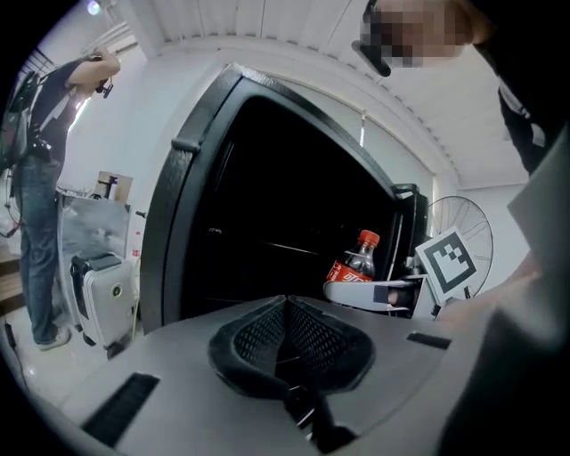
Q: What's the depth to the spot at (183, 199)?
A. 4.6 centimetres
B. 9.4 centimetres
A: B
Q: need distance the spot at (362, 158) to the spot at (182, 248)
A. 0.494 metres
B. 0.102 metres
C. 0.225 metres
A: C
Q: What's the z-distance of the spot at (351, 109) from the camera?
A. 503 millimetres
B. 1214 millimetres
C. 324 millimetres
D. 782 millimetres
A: B
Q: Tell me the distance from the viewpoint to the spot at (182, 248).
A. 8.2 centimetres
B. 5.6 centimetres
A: A
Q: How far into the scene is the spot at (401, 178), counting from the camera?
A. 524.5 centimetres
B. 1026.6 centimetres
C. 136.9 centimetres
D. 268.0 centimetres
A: C
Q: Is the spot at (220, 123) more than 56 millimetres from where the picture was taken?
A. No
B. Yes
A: B
